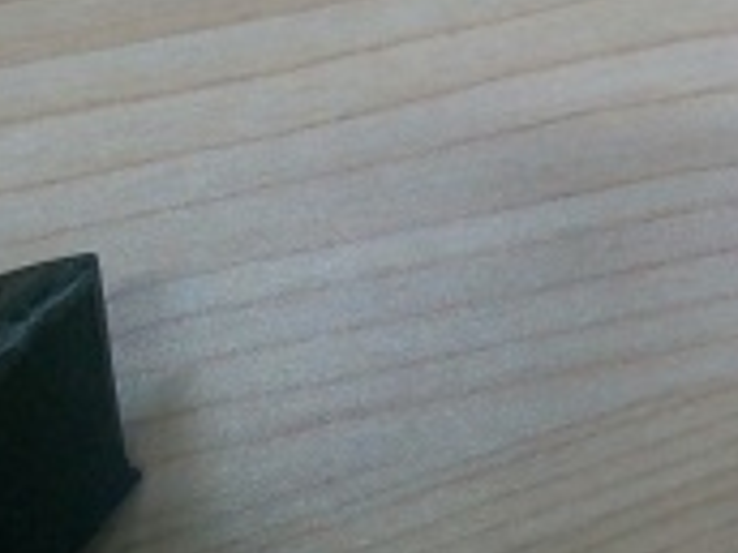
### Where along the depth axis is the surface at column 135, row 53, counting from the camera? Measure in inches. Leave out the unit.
5.7

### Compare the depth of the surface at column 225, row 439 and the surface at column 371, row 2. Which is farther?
surface at column 371, row 2

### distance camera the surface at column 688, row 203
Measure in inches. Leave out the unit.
5.0

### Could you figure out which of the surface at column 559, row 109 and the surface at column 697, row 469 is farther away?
surface at column 559, row 109

